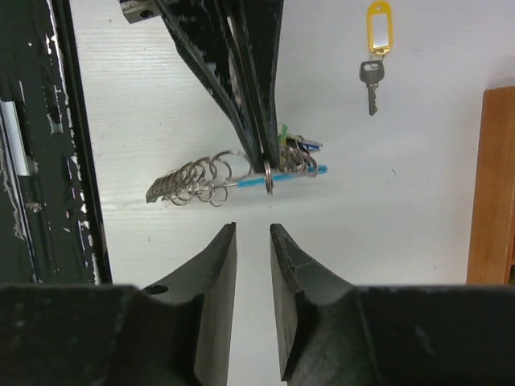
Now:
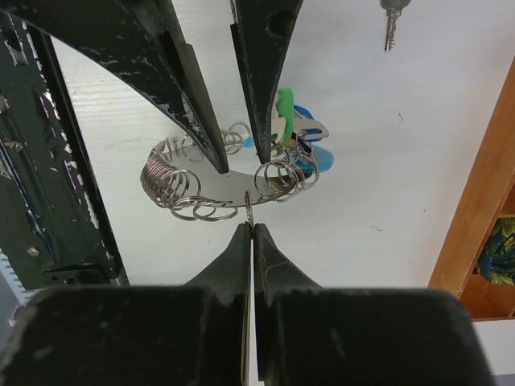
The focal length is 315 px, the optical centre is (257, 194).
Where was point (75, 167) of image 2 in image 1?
[87, 227]
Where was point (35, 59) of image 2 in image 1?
[70, 128]
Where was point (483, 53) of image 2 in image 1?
[453, 115]
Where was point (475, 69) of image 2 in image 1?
[451, 128]
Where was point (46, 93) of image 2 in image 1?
[73, 157]
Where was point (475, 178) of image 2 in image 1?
[478, 229]
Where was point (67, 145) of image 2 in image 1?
[83, 205]
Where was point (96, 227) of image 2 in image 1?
hidden
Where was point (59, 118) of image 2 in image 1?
[80, 179]
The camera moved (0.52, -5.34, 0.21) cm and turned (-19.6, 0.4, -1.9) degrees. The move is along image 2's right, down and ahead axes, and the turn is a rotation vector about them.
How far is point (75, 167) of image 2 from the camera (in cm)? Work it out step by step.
Same point in image 1: (87, 227)
Lens distortion: small
With the camera's turn undone = (87, 227) rotated by (19.6, -0.4, 1.9) degrees = (80, 112)
Parallax in y = 112 − 167 = -55 px
Pixels from centre = 112 − 194 = -82 px
Depth = (focal length × move down − pixels from centre × move ahead) / parallax = (315 × (-5.34) − (-82) × 0.21) / (-55) = (-1682.1 − (-17.22)) / (-55) = -1664.88 / (-55) = 30.3 cm
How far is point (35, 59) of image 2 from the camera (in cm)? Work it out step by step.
Same point in image 1: (70, 128)
Lens distortion: small
With the camera's turn undone = (70, 128) rotated by (19.6, -0.4, 1.9) degrees = (43, -7)
Parallax in y = -7 − 59 = -66 px
Pixels from centre = -7 − 194 = -201 px
Depth = (focal length × move down − pixels from centre × move ahead) / parallax = (315 × (-5.34) − (-201) × 0.21) / (-66) = (-1682.1 − (-42.21)) / (-66) = -1639.89 / (-66) = 24.8 cm
